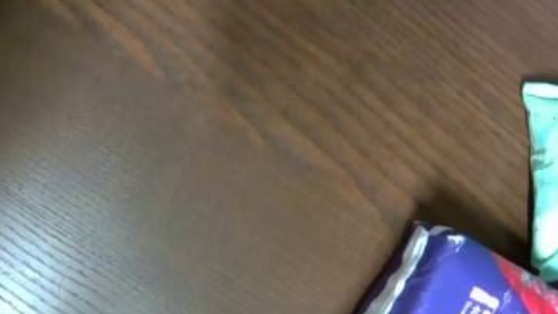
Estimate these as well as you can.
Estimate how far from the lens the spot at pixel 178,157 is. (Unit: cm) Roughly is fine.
30 cm.
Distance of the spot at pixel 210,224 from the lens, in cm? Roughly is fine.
31 cm.
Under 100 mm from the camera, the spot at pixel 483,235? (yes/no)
No.
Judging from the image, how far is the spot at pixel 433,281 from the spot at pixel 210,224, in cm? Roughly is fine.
13 cm.
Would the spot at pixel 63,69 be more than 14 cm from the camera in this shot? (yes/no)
Yes.
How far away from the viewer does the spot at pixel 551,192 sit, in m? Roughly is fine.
0.33 m.
